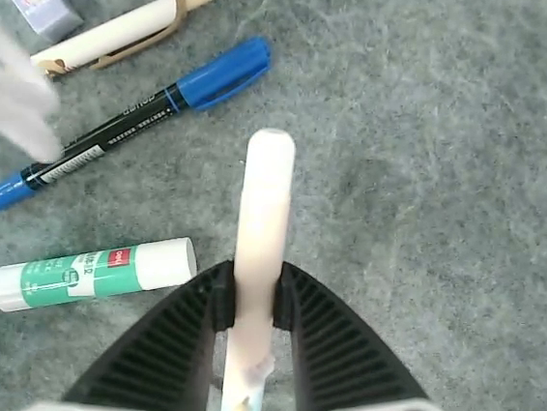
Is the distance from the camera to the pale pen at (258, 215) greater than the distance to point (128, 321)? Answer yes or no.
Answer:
no
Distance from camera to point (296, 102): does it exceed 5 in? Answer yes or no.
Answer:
yes
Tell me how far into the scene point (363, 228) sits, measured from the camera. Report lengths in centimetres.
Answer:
19.8
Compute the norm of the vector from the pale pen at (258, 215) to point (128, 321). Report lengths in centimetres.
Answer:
11.3
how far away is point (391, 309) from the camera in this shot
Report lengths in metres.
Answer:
0.201
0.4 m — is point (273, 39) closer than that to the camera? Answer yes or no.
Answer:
yes
